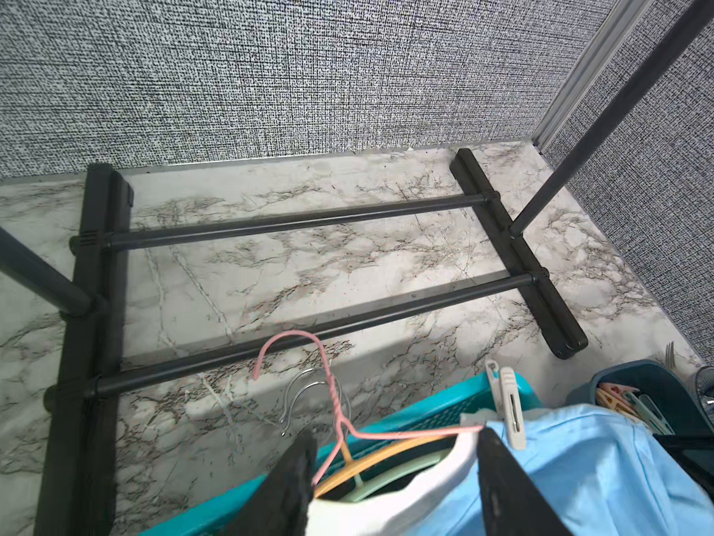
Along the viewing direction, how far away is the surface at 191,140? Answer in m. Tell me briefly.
The camera is 0.483 m from the surface at 191,140.
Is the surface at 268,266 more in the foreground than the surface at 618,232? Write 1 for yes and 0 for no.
1
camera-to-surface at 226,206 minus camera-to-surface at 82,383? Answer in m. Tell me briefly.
It's 0.162 m farther away.
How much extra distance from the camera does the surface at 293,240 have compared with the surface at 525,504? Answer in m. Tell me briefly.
Roughly 0.380 m farther from the camera.
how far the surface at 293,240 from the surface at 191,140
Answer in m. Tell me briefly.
Around 0.218 m, point to point.
